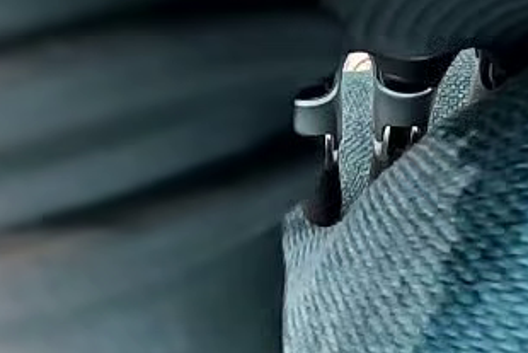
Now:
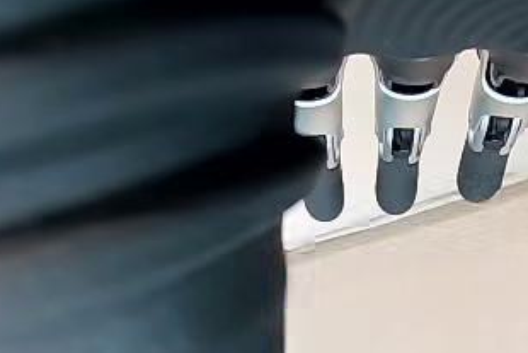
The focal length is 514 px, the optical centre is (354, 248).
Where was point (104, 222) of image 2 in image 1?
on the gripper
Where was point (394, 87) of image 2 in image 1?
on the gripper
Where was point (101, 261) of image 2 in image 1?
on the gripper
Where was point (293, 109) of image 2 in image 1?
on the gripper
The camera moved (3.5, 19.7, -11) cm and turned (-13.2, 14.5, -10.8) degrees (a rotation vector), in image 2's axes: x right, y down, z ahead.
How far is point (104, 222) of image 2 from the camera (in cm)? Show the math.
In image 1: it moves with the camera, so can't triangulate
Estimated depth ≈ 5.0 cm
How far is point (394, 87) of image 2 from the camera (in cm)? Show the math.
In image 1: it moves with the camera, so can't triangulate
Estimated depth ≈ 14.2 cm
